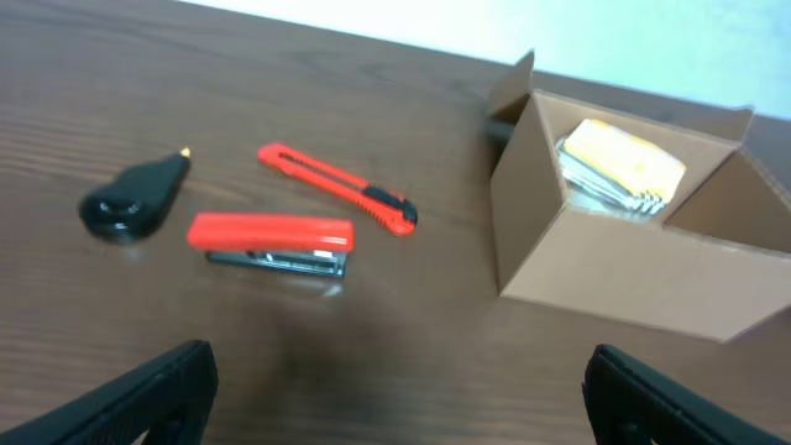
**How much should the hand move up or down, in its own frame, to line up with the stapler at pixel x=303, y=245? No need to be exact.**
The gripper should go 5 centimetres down.

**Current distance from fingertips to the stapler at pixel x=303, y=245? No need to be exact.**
About 17 centimetres.

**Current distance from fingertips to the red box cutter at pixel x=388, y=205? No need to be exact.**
About 23 centimetres.

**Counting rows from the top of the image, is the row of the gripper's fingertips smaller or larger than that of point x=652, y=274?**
The row number is larger for the gripper's fingertips.

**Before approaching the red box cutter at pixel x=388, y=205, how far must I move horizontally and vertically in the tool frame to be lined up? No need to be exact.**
1 centimetre to the left, 6 centimetres down.

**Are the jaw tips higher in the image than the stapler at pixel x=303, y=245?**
No.

